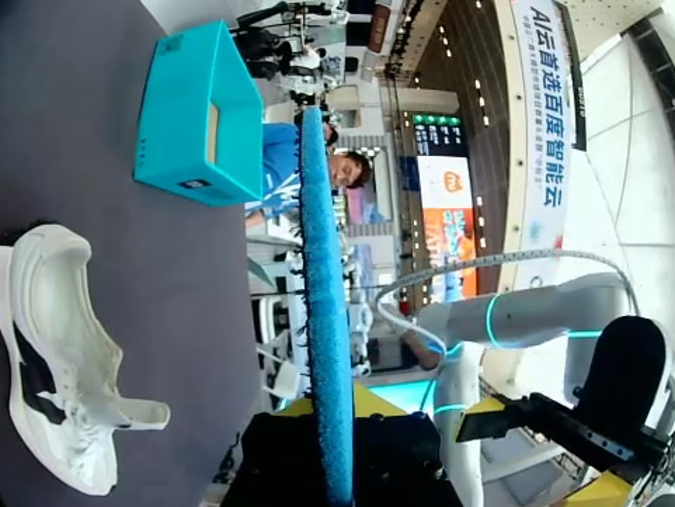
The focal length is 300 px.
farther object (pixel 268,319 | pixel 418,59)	pixel 418,59
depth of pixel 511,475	6.5 ft
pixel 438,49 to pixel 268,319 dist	26.4 ft
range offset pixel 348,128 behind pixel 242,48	18.3 ft
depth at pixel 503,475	4.9 ft
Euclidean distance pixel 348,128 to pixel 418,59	10.2 ft
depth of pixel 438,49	21.3 ft
